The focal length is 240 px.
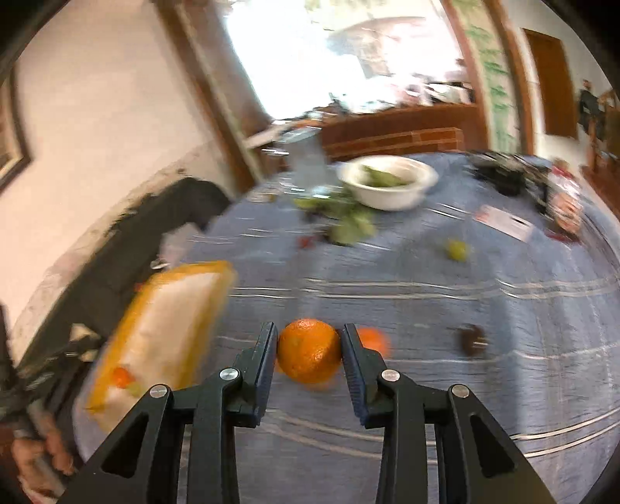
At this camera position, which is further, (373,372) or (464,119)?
(464,119)

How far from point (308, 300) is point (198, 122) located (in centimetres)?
174.2

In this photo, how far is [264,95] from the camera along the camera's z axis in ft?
3.841

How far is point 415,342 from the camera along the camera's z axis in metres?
0.188

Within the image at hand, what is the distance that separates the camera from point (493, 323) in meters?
0.162

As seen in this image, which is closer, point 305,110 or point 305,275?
point 305,275

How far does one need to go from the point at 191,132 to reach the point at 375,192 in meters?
1.615

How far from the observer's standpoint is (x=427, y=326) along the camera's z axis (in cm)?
19.4

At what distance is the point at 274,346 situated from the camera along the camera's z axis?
106mm

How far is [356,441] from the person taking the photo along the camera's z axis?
141 millimetres

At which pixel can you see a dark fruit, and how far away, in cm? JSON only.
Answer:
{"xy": [470, 342], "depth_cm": 14.9}

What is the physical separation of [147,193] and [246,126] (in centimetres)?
71.0

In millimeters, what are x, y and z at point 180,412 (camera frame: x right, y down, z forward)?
(-42, 49, 61)

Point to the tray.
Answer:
(217, 271)

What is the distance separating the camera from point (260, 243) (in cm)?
41.6

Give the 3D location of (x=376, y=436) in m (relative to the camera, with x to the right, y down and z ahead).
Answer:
(0.052, 0.126, 0.139)

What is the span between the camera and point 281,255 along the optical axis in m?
0.360

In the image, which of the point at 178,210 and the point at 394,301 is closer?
the point at 394,301

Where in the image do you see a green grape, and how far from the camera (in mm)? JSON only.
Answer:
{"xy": [456, 249], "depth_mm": 229}

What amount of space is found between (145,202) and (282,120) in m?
0.903
